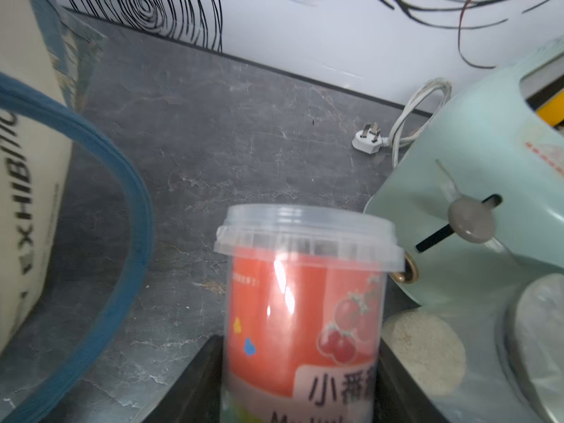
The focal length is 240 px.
Question: I want to know how far pixel (x=208, y=57) is from the camera.
Answer: About 16 inches.

Question: whats closer to the camera pixel (x=372, y=394) or pixel (x=143, y=20)
Answer: Pixel (x=372, y=394).

Question: Do you think pixel (x=359, y=151) or pixel (x=546, y=308) is closer to the camera?
Answer: Pixel (x=546, y=308).

